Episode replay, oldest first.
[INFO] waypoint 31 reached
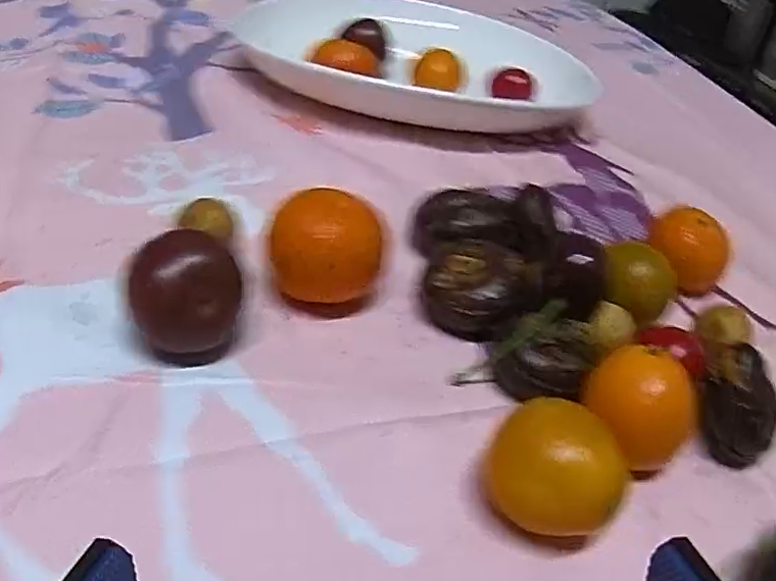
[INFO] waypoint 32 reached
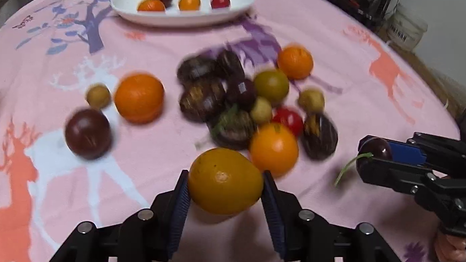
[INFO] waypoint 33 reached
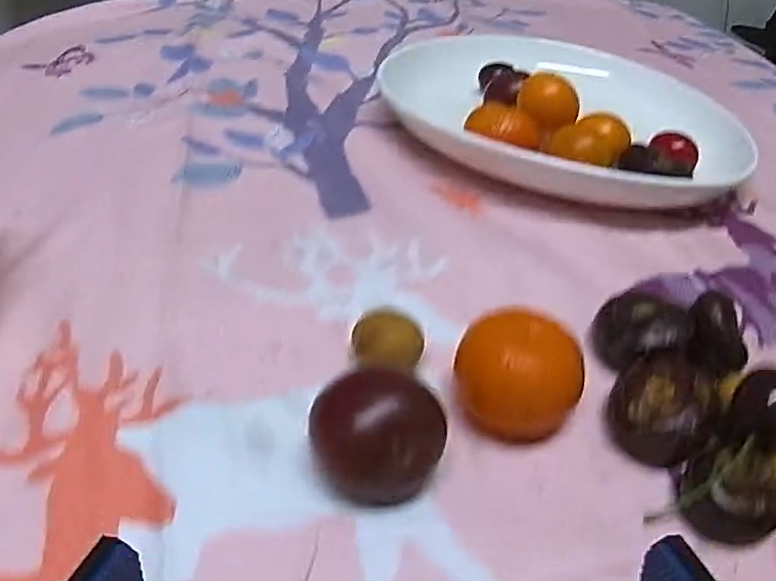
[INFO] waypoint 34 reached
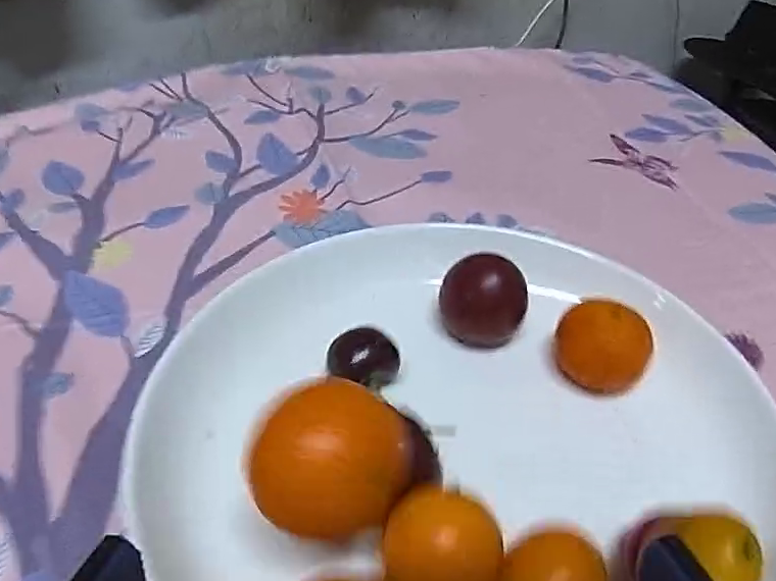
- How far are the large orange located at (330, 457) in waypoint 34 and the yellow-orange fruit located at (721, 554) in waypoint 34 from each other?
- Just about 124 mm.
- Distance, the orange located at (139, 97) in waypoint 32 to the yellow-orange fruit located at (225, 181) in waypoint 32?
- About 101 mm apart.
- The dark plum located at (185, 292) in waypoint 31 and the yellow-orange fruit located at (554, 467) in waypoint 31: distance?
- 116 mm
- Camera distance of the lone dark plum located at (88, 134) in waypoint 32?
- Estimated at 130 mm.
